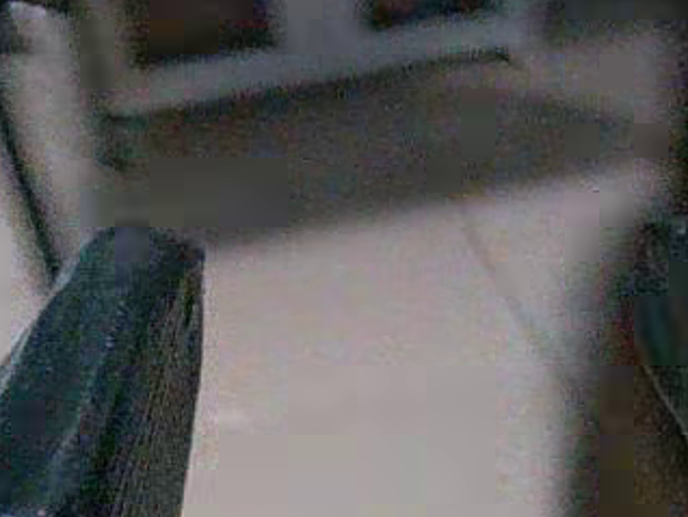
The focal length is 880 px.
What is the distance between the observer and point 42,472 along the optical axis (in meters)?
0.06

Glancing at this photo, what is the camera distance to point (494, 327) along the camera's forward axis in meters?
1.01

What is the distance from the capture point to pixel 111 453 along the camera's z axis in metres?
0.06

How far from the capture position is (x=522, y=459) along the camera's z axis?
2.905ft

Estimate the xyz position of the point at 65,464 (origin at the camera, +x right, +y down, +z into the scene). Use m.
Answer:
(-0.019, 0.014, 0.062)

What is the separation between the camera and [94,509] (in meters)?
0.06

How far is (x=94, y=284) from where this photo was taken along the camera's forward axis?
78 millimetres

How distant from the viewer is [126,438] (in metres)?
0.07

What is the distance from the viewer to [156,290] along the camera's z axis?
0.08 meters

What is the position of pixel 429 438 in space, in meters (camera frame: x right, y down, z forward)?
(0.086, 0.180, 0.908)

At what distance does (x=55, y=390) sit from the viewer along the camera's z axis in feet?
0.22

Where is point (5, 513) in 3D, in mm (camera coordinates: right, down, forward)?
(-22, 17, 59)
